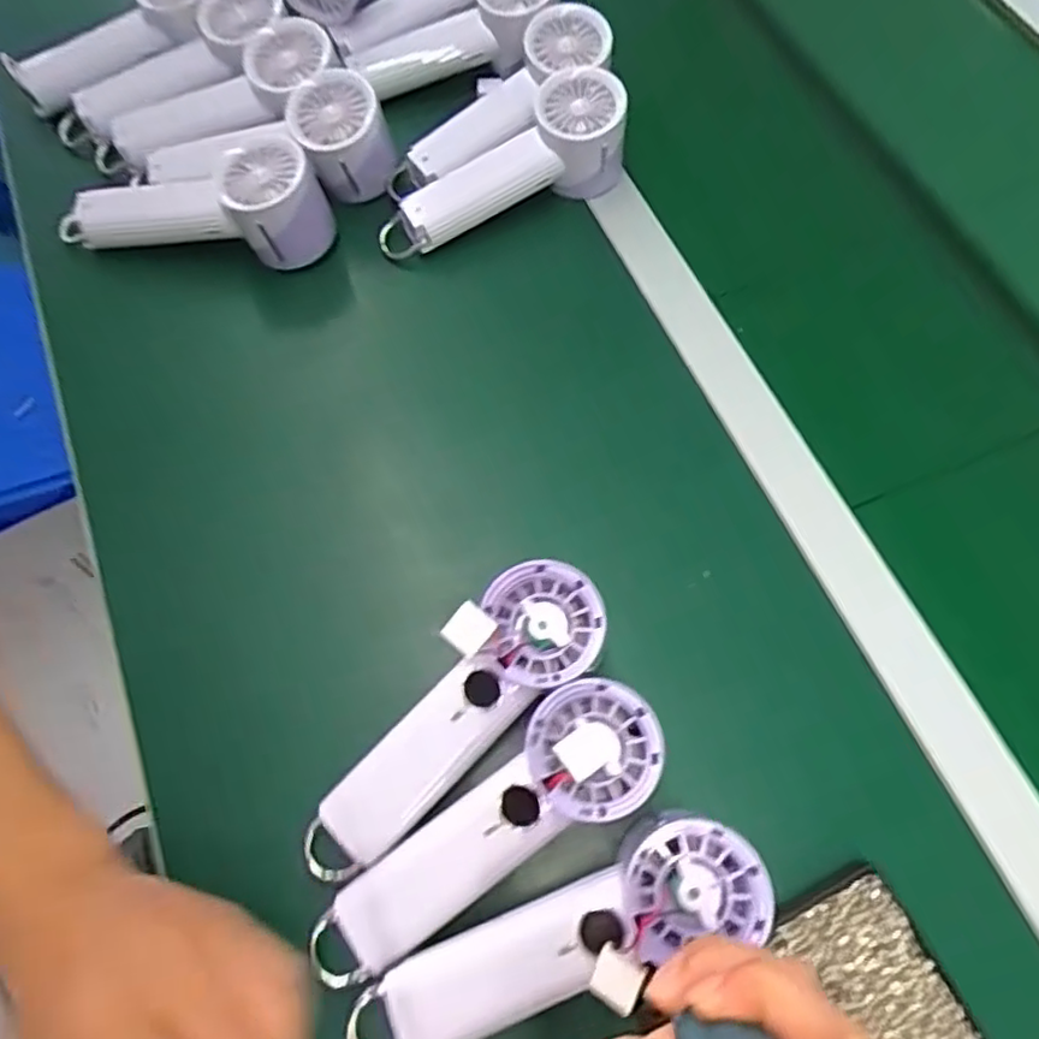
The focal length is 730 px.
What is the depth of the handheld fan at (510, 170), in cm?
54.3
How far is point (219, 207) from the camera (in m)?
0.49
